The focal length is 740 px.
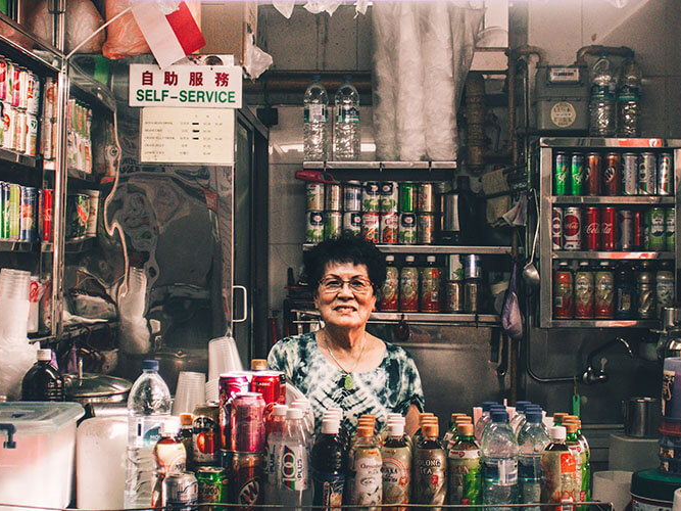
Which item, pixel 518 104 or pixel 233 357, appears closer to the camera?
pixel 233 357

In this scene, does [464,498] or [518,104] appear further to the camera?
[518,104]

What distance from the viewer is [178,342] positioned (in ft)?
10.7

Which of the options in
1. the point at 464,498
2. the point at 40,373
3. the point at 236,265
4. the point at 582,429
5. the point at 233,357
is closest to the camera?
the point at 464,498

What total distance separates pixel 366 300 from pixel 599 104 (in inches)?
91.6

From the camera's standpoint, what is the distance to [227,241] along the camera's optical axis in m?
3.30

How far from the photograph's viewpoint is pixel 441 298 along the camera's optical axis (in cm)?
439

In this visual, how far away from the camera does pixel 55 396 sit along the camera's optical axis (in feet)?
7.47

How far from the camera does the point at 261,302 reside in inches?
181

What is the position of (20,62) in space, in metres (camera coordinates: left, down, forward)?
(1.28, -0.77, 2.93)

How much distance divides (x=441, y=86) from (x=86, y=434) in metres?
3.08

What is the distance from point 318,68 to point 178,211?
1.96m

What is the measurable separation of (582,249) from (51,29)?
295cm

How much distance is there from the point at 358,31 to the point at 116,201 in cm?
229

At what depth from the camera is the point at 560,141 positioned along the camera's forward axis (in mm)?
4120

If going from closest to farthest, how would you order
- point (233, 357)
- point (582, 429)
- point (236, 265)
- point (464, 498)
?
point (464, 498) < point (233, 357) < point (236, 265) < point (582, 429)

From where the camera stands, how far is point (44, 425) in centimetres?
174

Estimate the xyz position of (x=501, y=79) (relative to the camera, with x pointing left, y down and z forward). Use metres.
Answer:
(-1.03, -1.12, 4.76)

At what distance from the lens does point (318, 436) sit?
1.70 meters

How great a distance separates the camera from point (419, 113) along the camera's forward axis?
4319 mm

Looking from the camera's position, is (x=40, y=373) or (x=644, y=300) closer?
(x=40, y=373)

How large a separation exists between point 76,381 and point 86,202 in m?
0.84

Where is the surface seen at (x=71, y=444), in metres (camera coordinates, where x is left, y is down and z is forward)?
(0.69, 0.48, 1.89)
